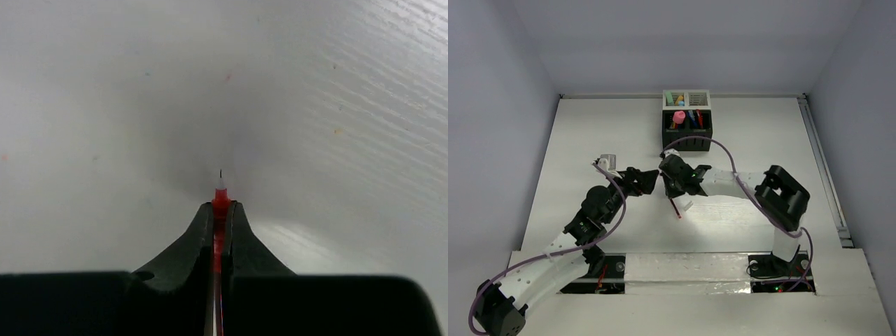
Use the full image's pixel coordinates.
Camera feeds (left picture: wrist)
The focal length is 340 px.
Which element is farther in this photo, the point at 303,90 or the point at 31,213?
the point at 31,213

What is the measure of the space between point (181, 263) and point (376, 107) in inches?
4.03

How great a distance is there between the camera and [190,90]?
15.1cm

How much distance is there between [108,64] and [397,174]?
5.41 inches

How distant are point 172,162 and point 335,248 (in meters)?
0.088

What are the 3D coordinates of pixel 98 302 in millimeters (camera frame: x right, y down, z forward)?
(-12, 13, 33)

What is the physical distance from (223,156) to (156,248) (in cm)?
6.4

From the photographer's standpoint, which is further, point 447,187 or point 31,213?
point 31,213

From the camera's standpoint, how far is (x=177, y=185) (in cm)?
16.6

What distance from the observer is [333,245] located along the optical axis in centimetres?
15.9

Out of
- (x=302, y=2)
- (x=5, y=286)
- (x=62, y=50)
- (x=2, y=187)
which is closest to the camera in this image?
(x=5, y=286)

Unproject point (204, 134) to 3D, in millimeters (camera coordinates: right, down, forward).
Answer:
(-9, -15, 156)

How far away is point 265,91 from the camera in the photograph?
14.4cm

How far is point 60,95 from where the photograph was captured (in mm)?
165

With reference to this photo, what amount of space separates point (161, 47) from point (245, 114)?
0.047 metres

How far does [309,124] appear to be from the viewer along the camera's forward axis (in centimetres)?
14.4

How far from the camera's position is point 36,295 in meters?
0.033

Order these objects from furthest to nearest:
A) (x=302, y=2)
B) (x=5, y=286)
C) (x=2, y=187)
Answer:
(x=2, y=187) > (x=302, y=2) > (x=5, y=286)

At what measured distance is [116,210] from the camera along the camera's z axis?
17.9 centimetres

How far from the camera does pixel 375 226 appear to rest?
15.2cm

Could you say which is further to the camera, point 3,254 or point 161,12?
point 3,254

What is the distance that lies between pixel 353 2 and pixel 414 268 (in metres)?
0.121

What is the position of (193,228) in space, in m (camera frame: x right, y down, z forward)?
(-0.010, 0.020, 0.112)
